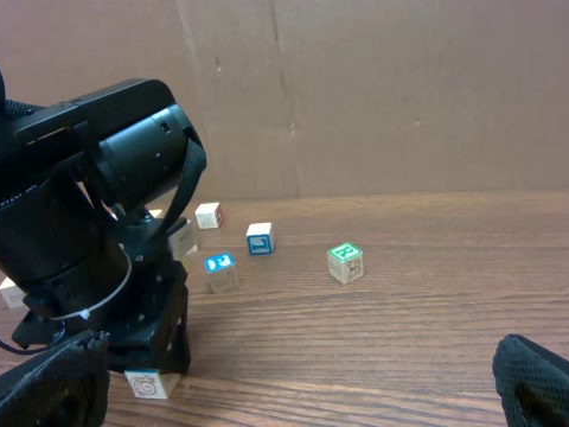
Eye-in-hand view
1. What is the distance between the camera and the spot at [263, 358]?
The depth is 34.3 cm.
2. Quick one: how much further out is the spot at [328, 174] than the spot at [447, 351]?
Roughly 31.2 cm.
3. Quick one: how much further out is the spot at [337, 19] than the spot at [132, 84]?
29.9 cm more distance.
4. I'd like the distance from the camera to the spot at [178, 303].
Depth: 28.9 cm.
